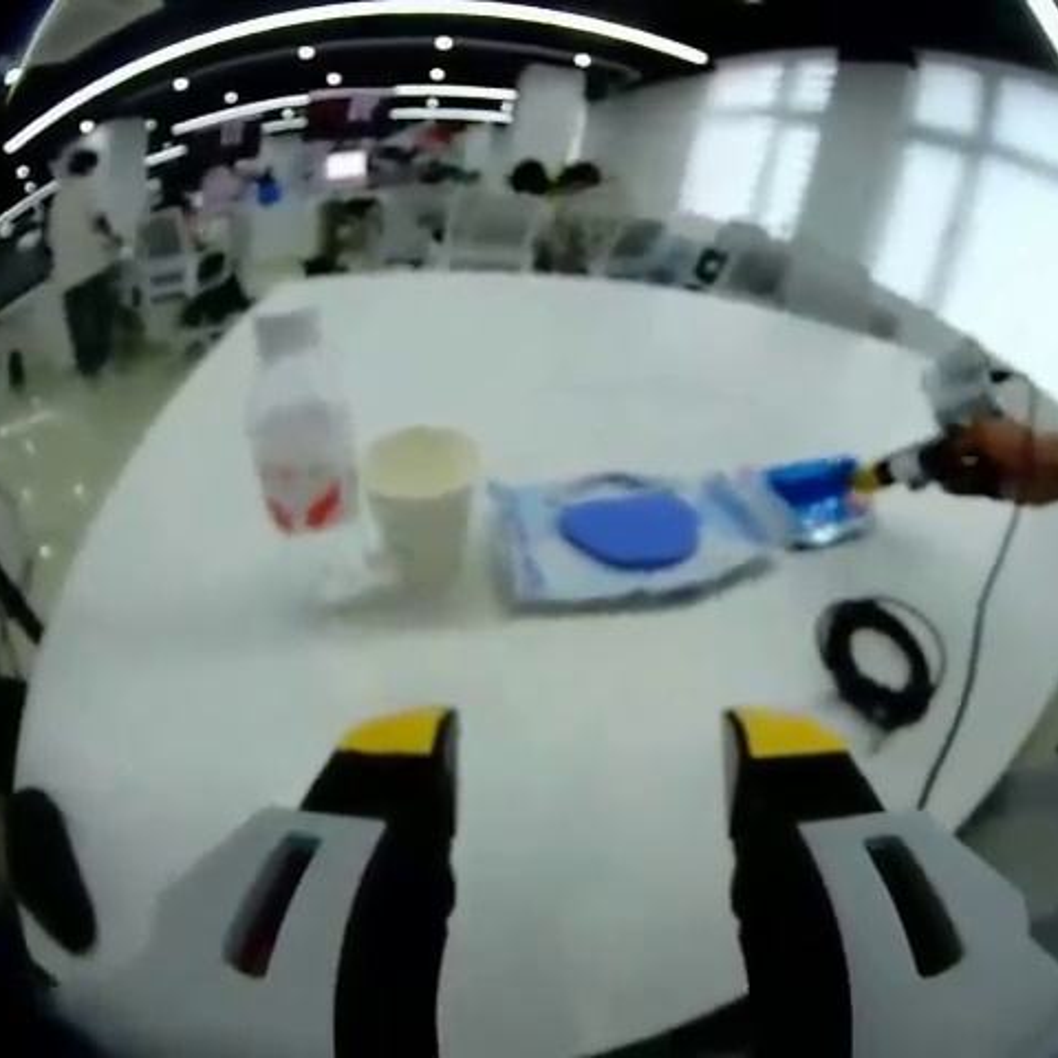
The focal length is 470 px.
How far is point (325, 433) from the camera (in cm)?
18.9
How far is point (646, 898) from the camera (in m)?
0.162
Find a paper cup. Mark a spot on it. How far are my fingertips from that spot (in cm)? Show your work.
Where the fingertips would meet: at (579, 701), depth ≈ 12.4 cm
Paper cup: at (424, 468), depth ≈ 24.9 cm
Forward = object depth - fingertip depth = 24.9 - 12.4 = 12.5 cm
Right of the fingertips ≈ -8.9 cm
Down from the fingertips ≈ -8.0 cm
Total distance = sqrt(forward^2 + right^2 + down^2) = sqrt(12.5^2 + (-8.9)^2 + (-8.0)^2) = 17.3 cm
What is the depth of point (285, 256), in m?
3.234
